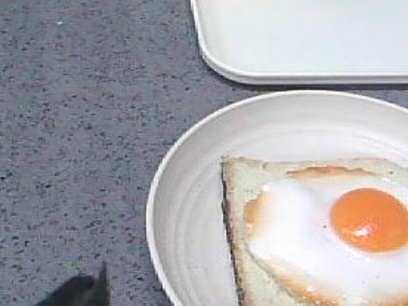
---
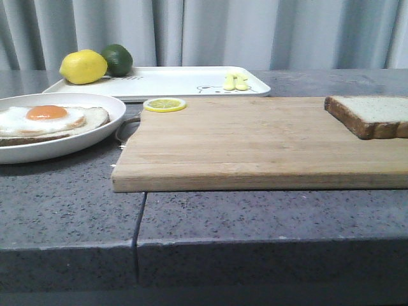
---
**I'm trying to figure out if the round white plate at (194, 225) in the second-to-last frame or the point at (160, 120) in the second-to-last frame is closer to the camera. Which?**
round white plate at (194, 225) in the second-to-last frame

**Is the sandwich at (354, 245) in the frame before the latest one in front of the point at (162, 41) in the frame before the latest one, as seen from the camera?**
Yes

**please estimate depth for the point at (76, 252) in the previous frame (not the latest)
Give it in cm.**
34.9

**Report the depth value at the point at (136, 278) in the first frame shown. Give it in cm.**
34.1

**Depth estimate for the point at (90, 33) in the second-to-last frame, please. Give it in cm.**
47.5

